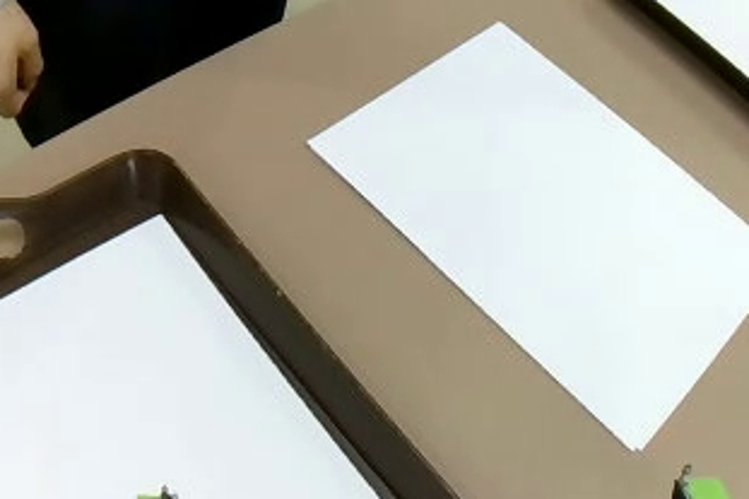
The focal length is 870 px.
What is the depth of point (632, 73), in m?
0.689
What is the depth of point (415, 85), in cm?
63.9
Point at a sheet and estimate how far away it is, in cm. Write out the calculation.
Location: (586, 242)
Edge pixels: (414, 77), (712, 358)
Size in pixels = sqrt((712 - 414)^2 + (358 - 77)^2) = 410 px
Physical size ≈ 29.5 cm
Depth = focal length * physical size / size in pixels = 870 * 29.5 / 410 = 62.6 cm
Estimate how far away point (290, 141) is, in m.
0.590
